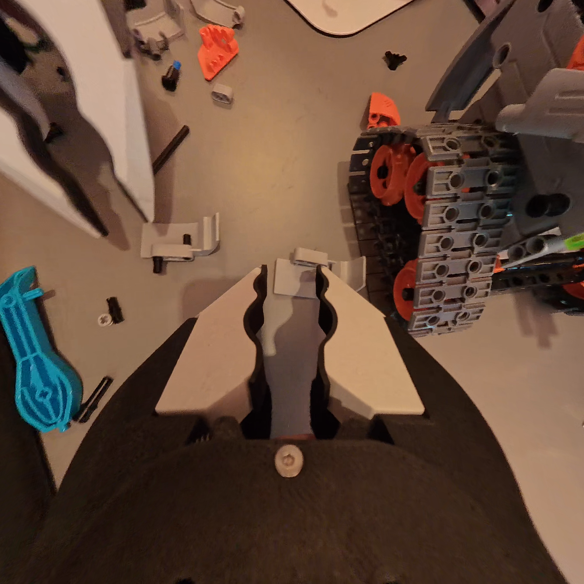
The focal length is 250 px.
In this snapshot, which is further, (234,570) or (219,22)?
(219,22)

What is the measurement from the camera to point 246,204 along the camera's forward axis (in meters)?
0.172

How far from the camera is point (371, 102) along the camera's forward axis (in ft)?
0.605

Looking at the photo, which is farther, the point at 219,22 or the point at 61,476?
the point at 219,22

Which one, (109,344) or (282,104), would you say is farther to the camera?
(282,104)

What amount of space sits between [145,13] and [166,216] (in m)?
0.185

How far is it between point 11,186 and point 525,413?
363mm

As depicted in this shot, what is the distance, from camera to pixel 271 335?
15.4 centimetres

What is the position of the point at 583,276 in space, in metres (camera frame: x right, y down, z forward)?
(0.173, -0.009, 0.145)

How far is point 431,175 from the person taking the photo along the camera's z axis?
95 millimetres

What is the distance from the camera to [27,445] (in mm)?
126

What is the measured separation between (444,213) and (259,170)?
130 mm

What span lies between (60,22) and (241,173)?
0.103m

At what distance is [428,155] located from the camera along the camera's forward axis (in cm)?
9.5

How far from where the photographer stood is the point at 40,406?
0.131m

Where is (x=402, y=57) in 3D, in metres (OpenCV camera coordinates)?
(0.092, -0.194, 0.203)

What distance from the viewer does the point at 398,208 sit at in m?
0.168
